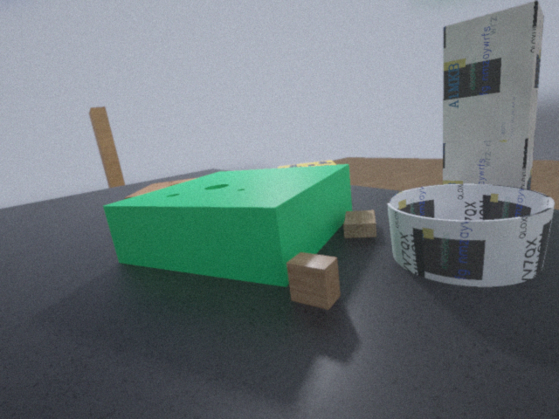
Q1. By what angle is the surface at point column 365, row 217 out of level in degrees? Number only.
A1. 0

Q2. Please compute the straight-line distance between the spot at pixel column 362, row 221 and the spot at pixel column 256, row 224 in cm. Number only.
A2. 12.8

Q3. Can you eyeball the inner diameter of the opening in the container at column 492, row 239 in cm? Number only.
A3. 10.4

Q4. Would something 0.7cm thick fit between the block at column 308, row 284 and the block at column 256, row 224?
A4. yes

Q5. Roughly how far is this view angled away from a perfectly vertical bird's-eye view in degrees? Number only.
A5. 75

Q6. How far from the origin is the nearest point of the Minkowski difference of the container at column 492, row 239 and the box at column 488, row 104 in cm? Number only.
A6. 2.4

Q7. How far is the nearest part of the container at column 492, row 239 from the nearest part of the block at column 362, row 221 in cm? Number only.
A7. 2.4

